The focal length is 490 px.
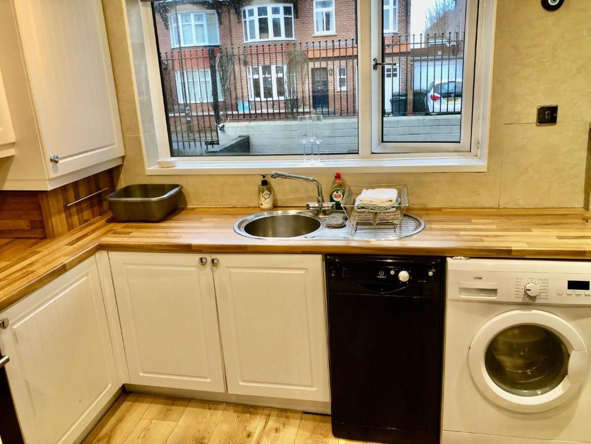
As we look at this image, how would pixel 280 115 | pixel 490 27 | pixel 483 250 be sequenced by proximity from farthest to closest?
pixel 280 115
pixel 490 27
pixel 483 250

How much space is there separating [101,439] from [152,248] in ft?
2.89

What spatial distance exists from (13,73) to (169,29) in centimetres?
93

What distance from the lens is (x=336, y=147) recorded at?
8.63ft

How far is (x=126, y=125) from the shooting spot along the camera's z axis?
101 inches

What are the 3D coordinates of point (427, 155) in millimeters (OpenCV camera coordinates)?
(670, -336, 2510)

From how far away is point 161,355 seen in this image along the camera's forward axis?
7.49 feet

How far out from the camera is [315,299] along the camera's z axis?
203 cm

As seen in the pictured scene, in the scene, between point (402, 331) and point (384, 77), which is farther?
point (384, 77)

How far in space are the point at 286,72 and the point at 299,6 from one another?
322 millimetres

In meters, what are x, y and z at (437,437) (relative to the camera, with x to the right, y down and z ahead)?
(0.59, 0.90, 2.05)

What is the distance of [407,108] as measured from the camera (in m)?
2.50

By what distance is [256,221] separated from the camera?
7.91ft

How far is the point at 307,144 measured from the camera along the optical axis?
8.73 ft

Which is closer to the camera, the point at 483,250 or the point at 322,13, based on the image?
the point at 483,250

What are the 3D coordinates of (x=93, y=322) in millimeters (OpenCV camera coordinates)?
(-873, 436, 2139)

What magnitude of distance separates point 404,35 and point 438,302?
131 cm

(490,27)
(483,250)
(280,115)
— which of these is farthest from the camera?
(280,115)

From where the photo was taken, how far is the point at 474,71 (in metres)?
2.36

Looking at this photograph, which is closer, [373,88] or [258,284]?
[258,284]

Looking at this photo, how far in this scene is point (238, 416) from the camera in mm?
2297

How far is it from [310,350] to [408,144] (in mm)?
1156

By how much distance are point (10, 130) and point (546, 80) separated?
2241mm
